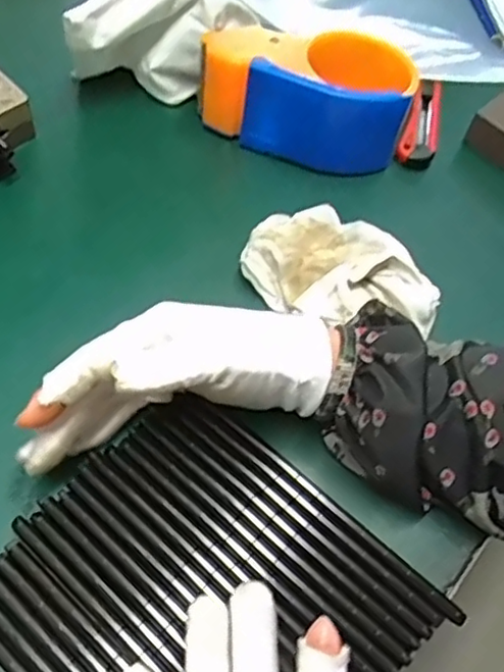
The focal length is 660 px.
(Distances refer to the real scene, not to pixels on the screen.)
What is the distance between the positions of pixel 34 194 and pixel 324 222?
0.614 feet

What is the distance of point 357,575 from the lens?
0.308m

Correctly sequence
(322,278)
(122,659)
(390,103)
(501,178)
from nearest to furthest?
1. (122,659)
2. (322,278)
3. (390,103)
4. (501,178)

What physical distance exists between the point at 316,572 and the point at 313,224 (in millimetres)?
205

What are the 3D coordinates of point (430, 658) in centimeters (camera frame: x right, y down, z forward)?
(28.6, 51.9, 103.5)

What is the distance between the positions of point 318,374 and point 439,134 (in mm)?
259

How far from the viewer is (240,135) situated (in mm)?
461

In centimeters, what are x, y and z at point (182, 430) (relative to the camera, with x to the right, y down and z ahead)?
(-3.6, 5.0, 34.1)

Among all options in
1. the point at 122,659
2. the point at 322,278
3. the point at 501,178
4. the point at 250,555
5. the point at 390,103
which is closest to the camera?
the point at 122,659

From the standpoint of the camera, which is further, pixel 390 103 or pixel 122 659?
pixel 390 103

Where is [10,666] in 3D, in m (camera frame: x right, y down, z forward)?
(-0.105, 0.143, 0.276)

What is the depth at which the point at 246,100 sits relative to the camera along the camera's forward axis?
17.22 inches

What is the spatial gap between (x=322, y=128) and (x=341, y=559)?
28.2 cm

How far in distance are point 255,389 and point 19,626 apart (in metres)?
0.149

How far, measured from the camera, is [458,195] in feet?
1.515

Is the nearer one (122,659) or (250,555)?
(122,659)

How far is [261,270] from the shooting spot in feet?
1.277

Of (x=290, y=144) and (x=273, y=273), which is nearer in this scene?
(x=273, y=273)

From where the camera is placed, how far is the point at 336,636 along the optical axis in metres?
0.272

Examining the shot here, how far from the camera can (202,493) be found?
1.066 feet

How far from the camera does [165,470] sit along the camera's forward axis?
0.328 m

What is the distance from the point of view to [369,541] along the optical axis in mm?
318

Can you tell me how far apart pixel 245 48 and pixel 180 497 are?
0.284 metres
